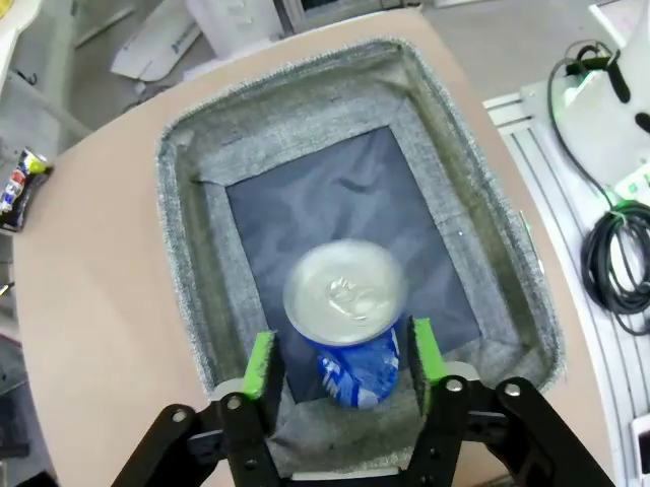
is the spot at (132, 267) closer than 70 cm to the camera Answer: yes
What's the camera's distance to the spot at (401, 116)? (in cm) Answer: 32 cm
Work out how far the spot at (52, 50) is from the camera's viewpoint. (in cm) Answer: 143 cm
